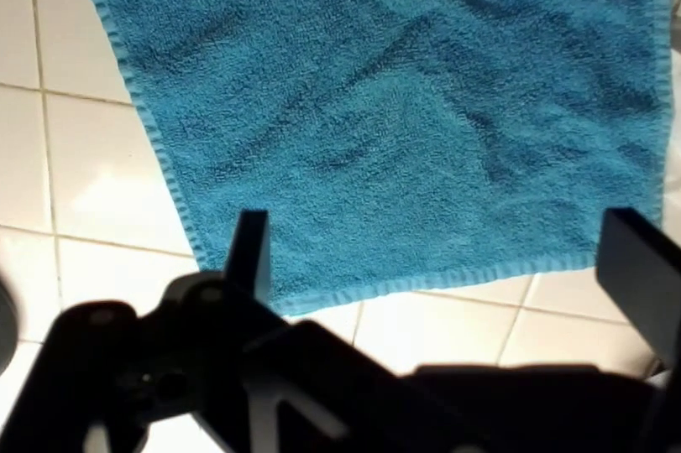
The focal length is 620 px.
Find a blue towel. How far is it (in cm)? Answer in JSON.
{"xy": [385, 19], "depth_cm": 34.3}
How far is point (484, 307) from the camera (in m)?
0.442
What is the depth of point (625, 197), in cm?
37.7
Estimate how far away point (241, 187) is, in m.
0.399
